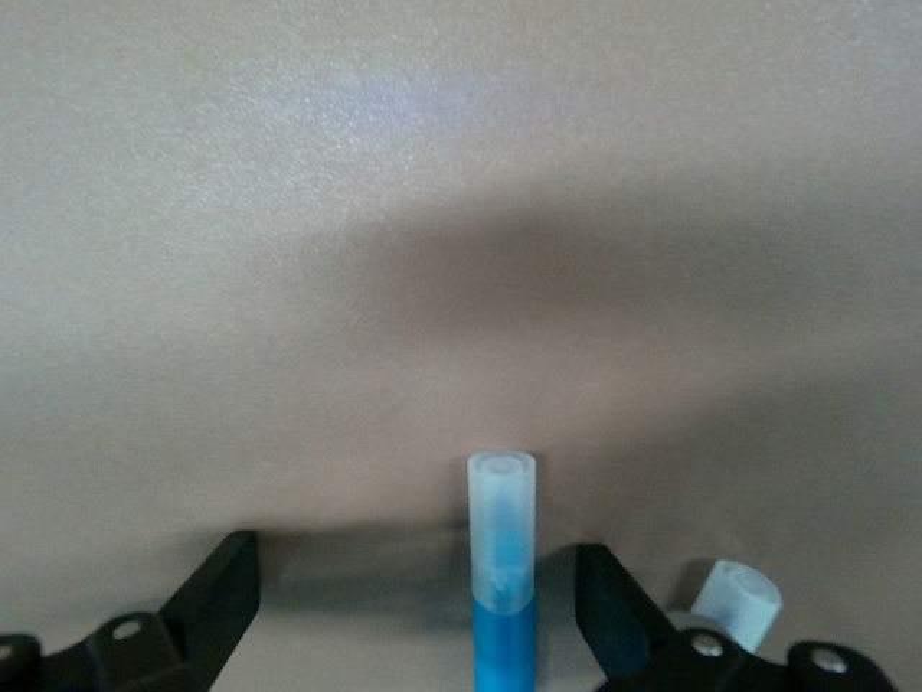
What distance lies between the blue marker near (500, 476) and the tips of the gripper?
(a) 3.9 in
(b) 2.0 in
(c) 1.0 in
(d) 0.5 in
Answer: (b) 2.0 in
